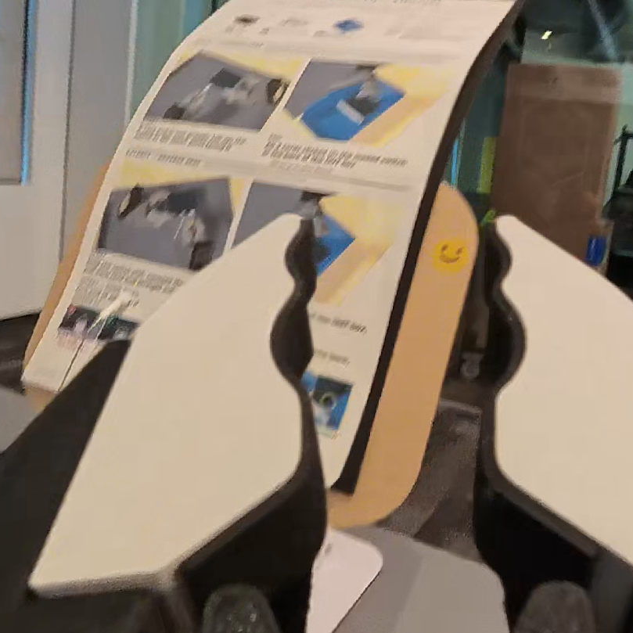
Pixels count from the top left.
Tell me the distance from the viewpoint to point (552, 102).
The camera is 280.3 centimetres from point (552, 102).
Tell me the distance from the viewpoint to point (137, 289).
The camera is 51.5 centimetres from point (137, 289).
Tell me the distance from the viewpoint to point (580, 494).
The camera is 6.9 centimetres from point (580, 494).
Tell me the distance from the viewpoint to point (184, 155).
The camera is 52.2 centimetres from point (184, 155).
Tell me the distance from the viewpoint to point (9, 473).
The camera is 8.2 centimetres from point (9, 473).
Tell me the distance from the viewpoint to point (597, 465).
The camera is 7.2 centimetres from point (597, 465).
